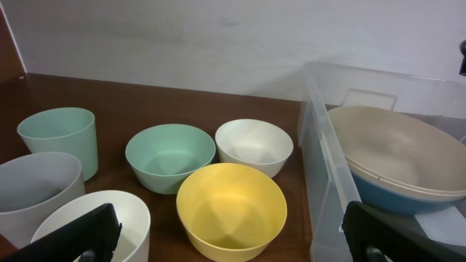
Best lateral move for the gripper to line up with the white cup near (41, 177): left.
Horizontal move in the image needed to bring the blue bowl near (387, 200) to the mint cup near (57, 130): left.
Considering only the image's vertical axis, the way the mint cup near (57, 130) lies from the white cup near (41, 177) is up.
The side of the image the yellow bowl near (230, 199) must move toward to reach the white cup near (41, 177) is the left.
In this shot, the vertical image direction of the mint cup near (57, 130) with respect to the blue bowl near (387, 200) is up.
